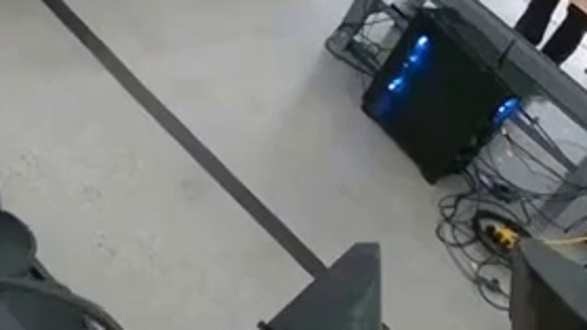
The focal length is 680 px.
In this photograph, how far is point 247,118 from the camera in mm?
2340

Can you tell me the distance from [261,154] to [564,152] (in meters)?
1.290

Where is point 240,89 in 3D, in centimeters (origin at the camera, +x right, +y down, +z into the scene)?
(-17.7, -26.9, 244.5)

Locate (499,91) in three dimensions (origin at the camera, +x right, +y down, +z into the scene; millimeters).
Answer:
(732, -261, 2332)

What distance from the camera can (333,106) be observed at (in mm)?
2635

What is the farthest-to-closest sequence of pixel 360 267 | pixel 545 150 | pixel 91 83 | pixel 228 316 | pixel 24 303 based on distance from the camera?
pixel 545 150 → pixel 91 83 → pixel 228 316 → pixel 24 303 → pixel 360 267

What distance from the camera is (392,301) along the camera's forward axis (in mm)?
2023

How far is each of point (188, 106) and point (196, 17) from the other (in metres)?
0.540

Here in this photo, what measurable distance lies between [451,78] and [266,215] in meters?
0.894

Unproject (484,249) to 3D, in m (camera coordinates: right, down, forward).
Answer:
(0.699, 0.306, 2.411)

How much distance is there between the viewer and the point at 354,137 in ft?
8.365

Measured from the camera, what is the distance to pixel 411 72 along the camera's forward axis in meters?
2.541

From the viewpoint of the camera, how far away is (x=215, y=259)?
1.846 m

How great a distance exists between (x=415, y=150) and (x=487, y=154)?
31.3 cm

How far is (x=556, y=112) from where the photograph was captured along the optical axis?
2.744 meters

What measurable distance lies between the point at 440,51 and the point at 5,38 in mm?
1426

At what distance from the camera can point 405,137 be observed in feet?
8.581

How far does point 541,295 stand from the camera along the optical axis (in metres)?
0.085

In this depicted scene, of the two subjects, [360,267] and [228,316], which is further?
[228,316]

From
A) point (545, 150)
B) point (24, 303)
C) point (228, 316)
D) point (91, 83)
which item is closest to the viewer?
point (24, 303)

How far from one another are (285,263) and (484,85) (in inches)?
39.09

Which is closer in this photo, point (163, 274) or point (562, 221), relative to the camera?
point (163, 274)
